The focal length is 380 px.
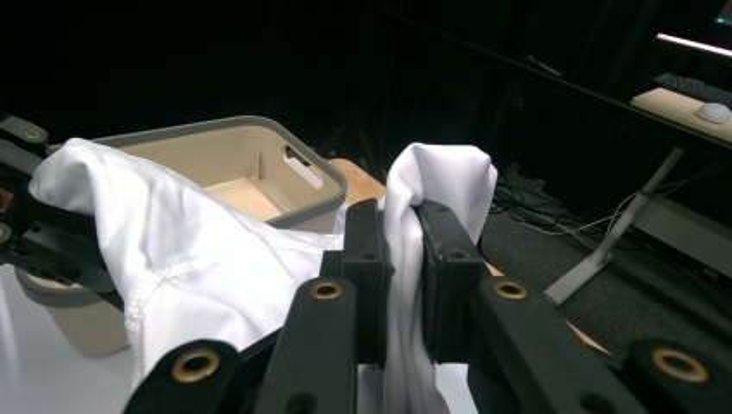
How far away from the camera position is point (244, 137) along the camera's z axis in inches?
18.59

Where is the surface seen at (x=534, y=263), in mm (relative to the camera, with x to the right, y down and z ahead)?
(682, 228, 1512)

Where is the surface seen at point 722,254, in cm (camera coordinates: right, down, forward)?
(120.9, 16.1, 126.3)

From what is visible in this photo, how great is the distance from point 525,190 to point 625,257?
542 millimetres

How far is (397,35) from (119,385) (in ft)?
4.271

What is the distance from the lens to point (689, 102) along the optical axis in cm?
98.6

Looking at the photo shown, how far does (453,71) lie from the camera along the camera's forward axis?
1.398m

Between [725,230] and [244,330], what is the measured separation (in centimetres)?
168.2

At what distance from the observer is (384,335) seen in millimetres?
82

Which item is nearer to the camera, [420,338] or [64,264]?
[420,338]

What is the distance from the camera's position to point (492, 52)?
1043 millimetres

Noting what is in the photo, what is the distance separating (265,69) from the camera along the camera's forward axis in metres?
1.295

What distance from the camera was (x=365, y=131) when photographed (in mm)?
1534

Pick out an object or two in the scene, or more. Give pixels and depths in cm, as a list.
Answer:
- beige bin (251,159): 49.5 cm

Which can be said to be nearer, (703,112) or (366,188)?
(366,188)

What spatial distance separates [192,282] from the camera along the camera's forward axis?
0.123 metres

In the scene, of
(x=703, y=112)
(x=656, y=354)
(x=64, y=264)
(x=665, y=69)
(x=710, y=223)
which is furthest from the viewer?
(x=665, y=69)

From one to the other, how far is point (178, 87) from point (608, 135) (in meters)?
1.701
